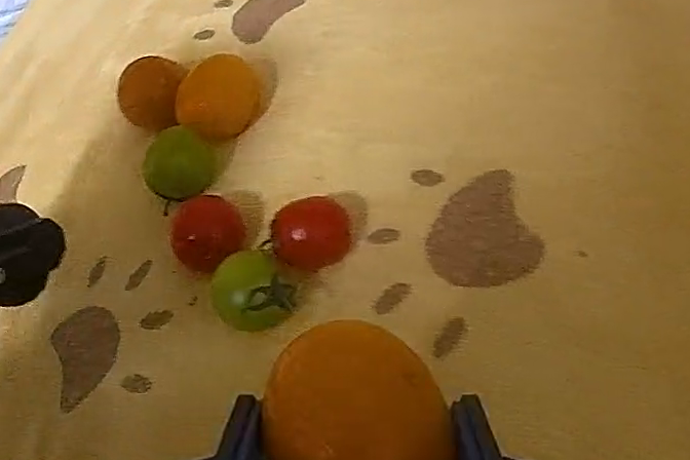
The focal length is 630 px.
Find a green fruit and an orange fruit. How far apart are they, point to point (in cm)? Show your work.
Green fruit: at (180, 165), depth ≈ 24.1 cm
Orange fruit: at (356, 420), depth ≈ 10.7 cm
Difference in the image plane ≈ 9.4 cm
Depth difference = 24.1 - 10.7 = 13.4 cm
Total distance = √(difference in the image plane² + depth difference²) = √(9.4² + 13.4²) = 16.4 cm
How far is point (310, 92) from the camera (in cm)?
26.4
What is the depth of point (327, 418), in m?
0.108
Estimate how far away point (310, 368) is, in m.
0.114
